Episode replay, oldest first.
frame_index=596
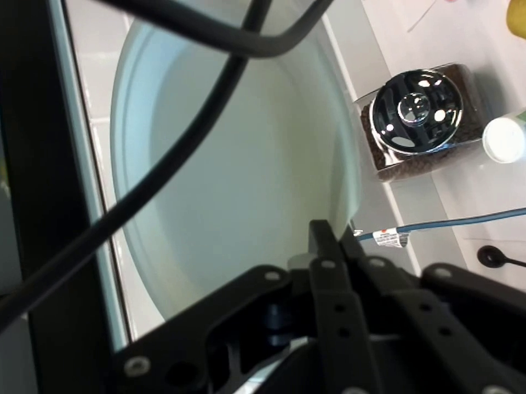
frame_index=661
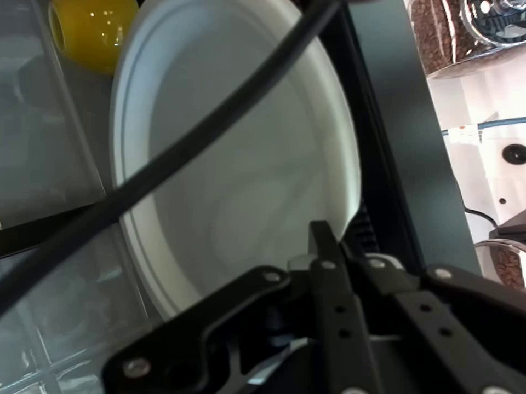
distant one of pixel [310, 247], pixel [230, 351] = pixel [310, 247]
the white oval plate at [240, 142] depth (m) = 0.21
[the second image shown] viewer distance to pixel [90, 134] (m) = 0.44
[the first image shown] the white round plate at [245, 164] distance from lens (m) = 0.21
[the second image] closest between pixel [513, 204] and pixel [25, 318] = pixel [25, 318]
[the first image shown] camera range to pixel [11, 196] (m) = 0.29
